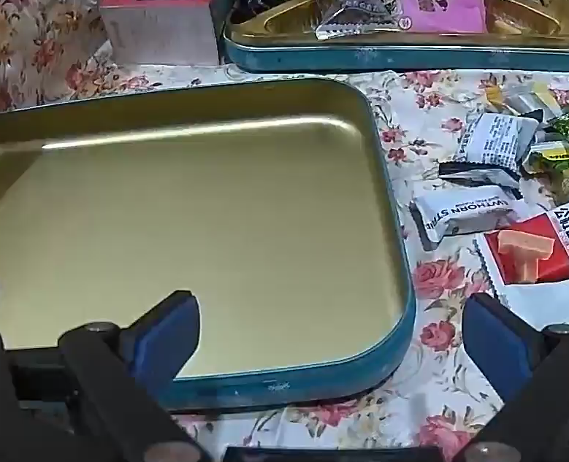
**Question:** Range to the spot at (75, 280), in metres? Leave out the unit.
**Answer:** 0.302

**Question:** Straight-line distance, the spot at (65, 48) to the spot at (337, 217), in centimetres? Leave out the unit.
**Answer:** 30.3

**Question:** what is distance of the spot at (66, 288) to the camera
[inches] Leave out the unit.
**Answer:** 11.8

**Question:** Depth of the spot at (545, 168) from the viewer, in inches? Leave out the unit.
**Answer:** 11.7

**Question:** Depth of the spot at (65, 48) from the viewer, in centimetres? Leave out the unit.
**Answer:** 44.0

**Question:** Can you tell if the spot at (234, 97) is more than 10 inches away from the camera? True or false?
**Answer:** True

